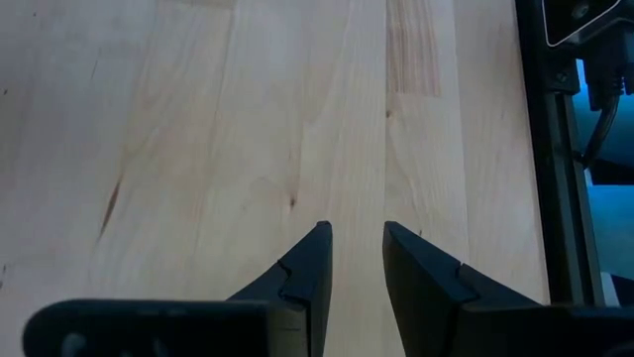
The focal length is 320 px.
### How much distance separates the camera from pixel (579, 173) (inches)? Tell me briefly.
From the lens, pixel (579, 173) is about 7.5 in away.

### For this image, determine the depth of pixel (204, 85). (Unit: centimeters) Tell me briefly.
Seen from the camera, pixel (204, 85) lies at a depth of 17.6 cm.

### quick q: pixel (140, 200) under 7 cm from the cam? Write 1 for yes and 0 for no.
0

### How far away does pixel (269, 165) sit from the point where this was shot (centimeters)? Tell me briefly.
Relative to the camera, pixel (269, 165) sits at a depth of 17.0 cm.

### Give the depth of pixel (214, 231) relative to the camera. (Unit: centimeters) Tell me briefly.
In camera coordinates, pixel (214, 231) has a depth of 15.8 cm.

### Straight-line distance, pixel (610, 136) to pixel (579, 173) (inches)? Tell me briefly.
The distance of pixel (610, 136) from pixel (579, 173) is about 1.3 in.

